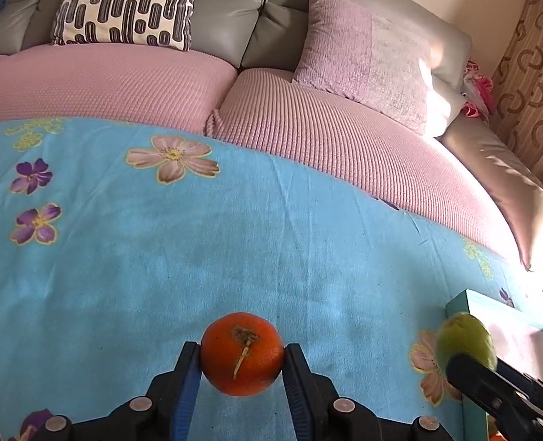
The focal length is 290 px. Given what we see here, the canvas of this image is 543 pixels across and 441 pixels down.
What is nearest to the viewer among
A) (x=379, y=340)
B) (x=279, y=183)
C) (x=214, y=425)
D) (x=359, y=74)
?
(x=214, y=425)

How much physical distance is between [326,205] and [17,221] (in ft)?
0.919

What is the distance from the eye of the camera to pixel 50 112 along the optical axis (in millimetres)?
299

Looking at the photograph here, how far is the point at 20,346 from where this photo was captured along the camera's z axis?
0.104 metres

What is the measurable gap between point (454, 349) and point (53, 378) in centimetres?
22.4

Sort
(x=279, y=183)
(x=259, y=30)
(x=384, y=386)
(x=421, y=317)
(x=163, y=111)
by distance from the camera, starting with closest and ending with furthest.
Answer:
(x=384, y=386), (x=421, y=317), (x=279, y=183), (x=163, y=111), (x=259, y=30)

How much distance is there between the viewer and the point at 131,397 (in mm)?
115

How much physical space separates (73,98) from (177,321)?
37.5 cm

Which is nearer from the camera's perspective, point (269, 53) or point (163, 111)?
point (163, 111)

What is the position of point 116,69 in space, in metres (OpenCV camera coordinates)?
(-0.262, -0.288, 0.418)

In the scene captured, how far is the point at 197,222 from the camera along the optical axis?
218 mm

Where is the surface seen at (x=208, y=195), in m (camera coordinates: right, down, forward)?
(-0.053, -0.022, 0.243)

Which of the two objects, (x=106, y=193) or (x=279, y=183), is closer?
(x=106, y=193)

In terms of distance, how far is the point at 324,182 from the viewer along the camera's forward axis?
0.321 m

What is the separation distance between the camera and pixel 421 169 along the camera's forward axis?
1.620 ft

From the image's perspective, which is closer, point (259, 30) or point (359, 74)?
point (359, 74)

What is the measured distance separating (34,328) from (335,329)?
0.659ft

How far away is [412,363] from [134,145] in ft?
1.058

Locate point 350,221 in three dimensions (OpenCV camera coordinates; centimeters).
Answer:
(8.1, -0.1, 28.8)

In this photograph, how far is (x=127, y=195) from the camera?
211mm

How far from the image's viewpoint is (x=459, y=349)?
126 mm

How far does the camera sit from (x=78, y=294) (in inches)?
5.61

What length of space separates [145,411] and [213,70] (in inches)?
27.40
